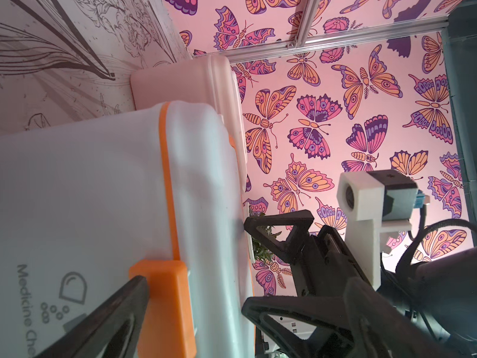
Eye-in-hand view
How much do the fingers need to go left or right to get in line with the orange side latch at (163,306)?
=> It's 4.1 centimeters to the left.
